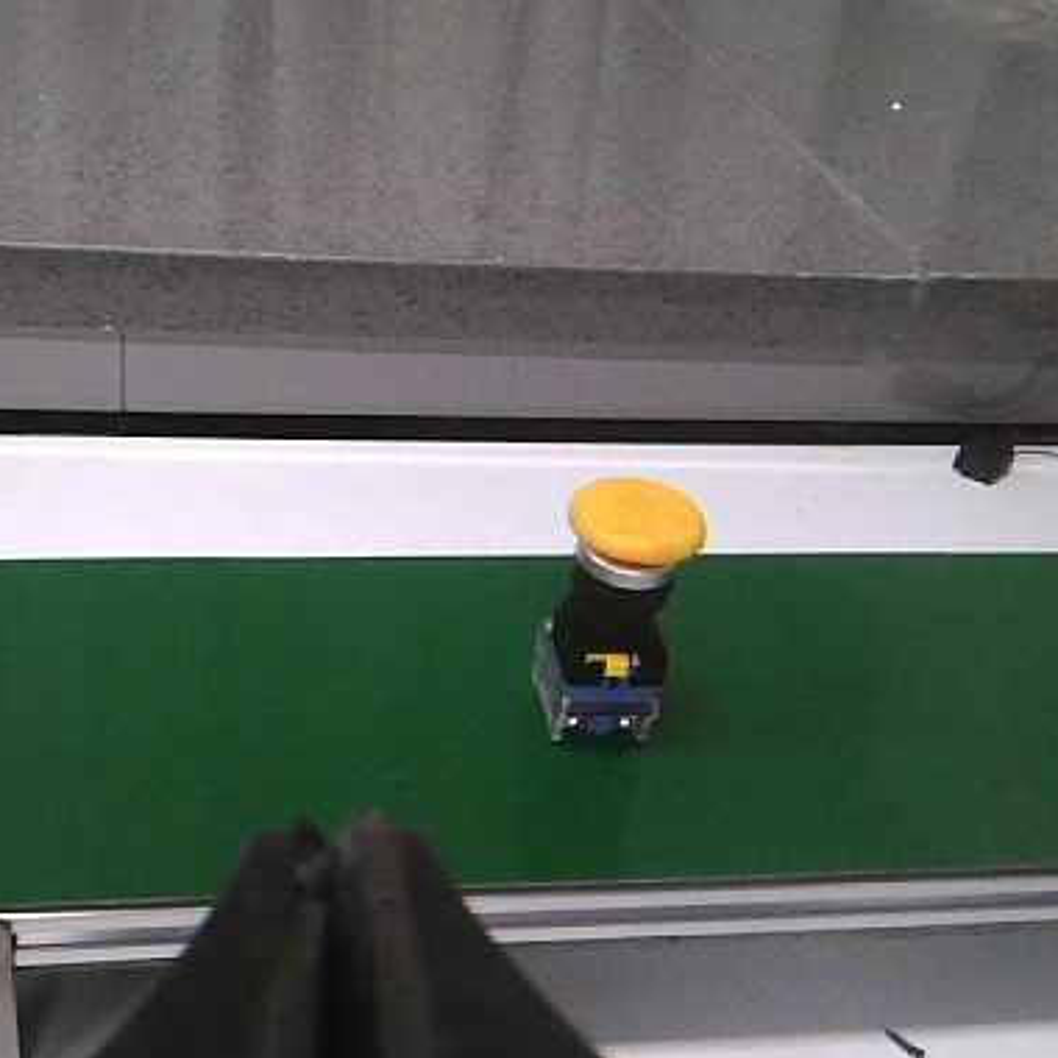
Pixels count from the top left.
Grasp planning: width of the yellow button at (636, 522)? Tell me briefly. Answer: Approximately 3.6 cm.
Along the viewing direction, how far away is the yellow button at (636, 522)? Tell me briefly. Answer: About 37.1 cm.
